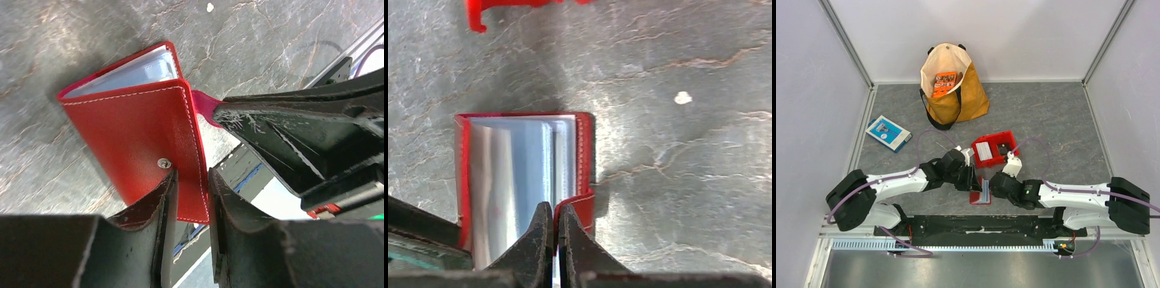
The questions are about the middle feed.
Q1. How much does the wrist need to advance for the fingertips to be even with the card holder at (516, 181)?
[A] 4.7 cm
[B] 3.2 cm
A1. B

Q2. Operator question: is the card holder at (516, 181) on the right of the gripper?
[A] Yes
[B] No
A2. B

